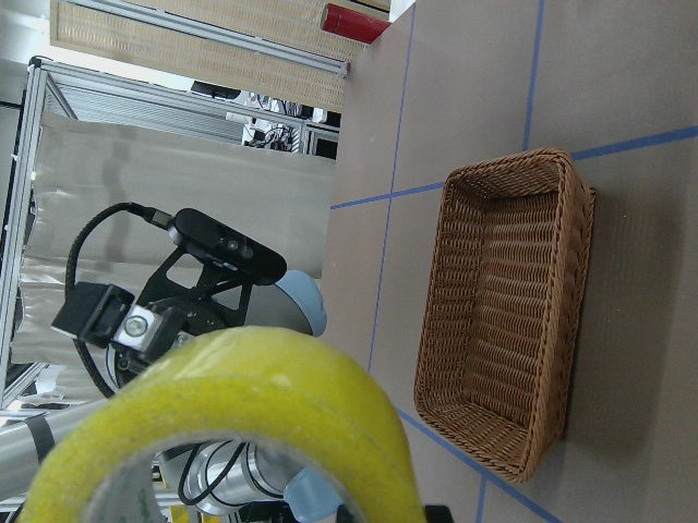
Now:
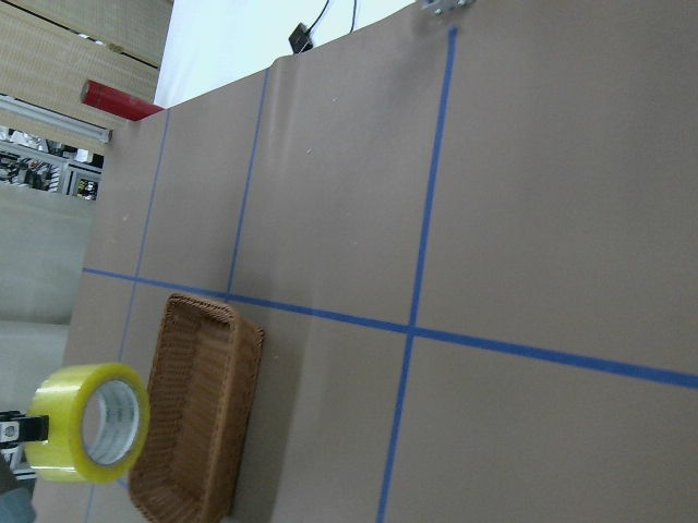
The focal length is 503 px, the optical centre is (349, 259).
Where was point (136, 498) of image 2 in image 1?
[428, 414]
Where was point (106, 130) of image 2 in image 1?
[344, 62]
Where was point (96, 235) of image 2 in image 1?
[342, 170]
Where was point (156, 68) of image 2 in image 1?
[380, 8]
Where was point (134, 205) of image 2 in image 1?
[382, 121]
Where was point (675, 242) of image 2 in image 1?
out of view
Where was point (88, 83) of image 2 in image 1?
[328, 7]
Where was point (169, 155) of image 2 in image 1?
[420, 47]
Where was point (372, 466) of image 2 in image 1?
out of view
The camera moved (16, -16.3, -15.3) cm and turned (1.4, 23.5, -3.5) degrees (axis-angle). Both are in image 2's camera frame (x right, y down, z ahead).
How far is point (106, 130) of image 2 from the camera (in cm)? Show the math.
In image 1: (344, 62)
Lens distortion: small
With the camera's turn undone = (344, 62) rotated by (-1.4, -23.5, 3.5) degrees = (139, 53)
Shift in y = 53 − 130 = -77 px
Pixels from centre = 53 − 259 = -206 px
Depth = (focal length × move down − pixels from centre × move ahead) / shift = (503 × (-16.3) − (-206) × (-15.3)) / (-77) = (-8198.9 − 3151.8) / (-77) = -11350.7 / (-77) = 147.4 cm
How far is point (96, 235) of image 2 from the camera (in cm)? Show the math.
In image 1: (342, 170)
Lens distortion: small
With the camera's turn undone = (342, 170) rotated by (-1.4, -23.5, 3.5) degrees = (128, 168)
Shift in y = 168 − 235 = -67 px
Pixels from centre = 168 − 259 = -91 px
Depth = (focal length × move down − pixels from centre × move ahead) / shift = (503 × (-16.3) − (-91) × (-15.3)) / (-67) = (-8198.9 − 1392.3) / (-67) = -9591.2 / (-67) = 143.2 cm
